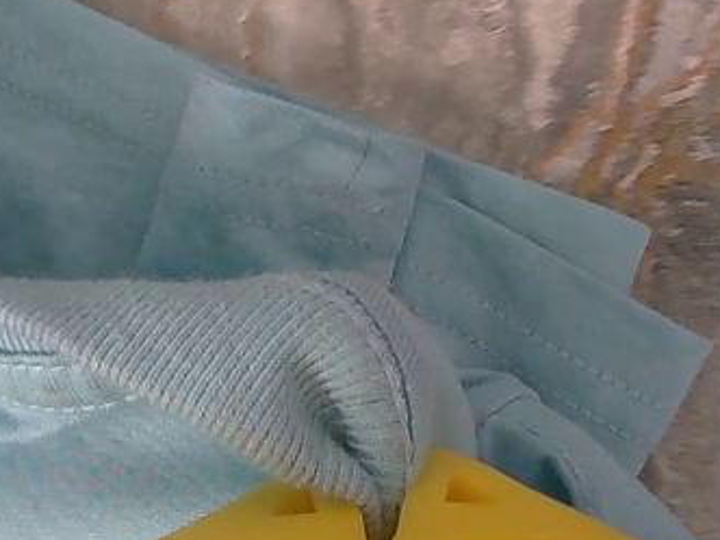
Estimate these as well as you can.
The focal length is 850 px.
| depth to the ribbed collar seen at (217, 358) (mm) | 85 |
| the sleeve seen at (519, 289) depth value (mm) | 150 |
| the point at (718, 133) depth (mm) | 152 |
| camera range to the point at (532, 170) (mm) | 155 |
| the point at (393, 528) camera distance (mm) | 80 |
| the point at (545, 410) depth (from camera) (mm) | 142 |
